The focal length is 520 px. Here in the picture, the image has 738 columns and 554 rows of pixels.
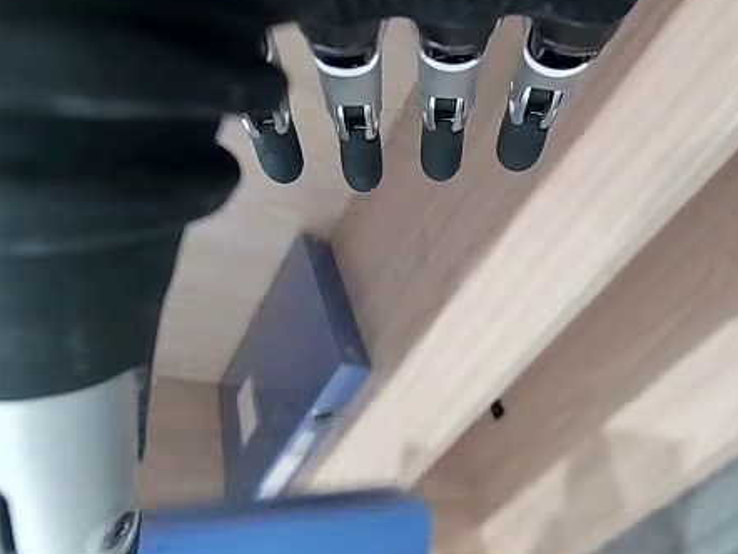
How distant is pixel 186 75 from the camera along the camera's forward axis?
5.5 cm

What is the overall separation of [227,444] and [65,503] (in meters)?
0.657

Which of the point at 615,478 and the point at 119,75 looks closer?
the point at 119,75

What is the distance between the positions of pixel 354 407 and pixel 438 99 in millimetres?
429

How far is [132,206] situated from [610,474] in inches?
30.89

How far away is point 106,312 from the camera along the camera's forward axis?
67 mm

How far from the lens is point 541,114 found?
0.148 m

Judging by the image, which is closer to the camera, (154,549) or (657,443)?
(154,549)

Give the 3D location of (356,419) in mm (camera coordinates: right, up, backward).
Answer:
(-13, -146, -533)

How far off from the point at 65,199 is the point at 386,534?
0.747ft

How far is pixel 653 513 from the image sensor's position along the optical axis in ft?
2.341

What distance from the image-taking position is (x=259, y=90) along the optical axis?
2.56 inches

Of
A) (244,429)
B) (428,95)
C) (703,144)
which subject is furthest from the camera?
(244,429)

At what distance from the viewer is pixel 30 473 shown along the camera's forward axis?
7.4 centimetres

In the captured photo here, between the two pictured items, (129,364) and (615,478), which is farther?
(615,478)

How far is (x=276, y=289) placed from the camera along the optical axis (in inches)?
26.36

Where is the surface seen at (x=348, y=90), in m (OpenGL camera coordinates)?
(-0.006, 0.051, -0.147)

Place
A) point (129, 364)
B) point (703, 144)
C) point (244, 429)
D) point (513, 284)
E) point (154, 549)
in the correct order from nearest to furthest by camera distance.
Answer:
point (129, 364) < point (154, 549) < point (703, 144) < point (513, 284) < point (244, 429)

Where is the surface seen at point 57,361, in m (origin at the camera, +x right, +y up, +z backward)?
(-0.041, -0.011, -0.067)

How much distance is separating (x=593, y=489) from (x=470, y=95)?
28.26 inches

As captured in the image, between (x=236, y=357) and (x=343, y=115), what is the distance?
2.039 feet

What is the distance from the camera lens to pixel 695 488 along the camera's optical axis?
680 millimetres

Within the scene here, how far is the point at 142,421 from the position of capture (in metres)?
0.088
